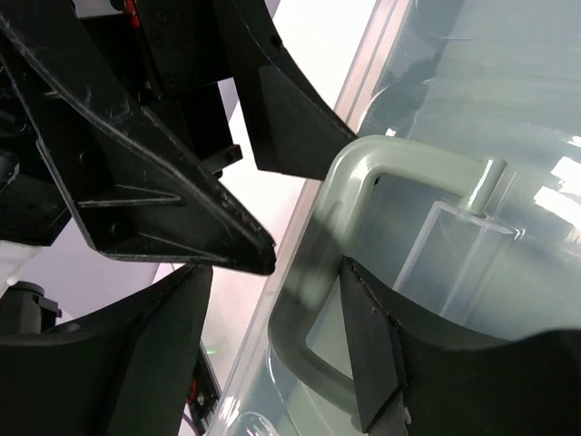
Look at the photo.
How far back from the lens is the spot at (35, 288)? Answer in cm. 41.3 centimetres
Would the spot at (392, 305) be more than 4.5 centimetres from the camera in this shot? Yep
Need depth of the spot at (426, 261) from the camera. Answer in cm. 21.6 centimetres
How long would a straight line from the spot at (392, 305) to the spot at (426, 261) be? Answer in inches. 5.3 inches
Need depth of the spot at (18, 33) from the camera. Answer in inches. 4.0 inches
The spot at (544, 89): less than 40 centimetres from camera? Yep
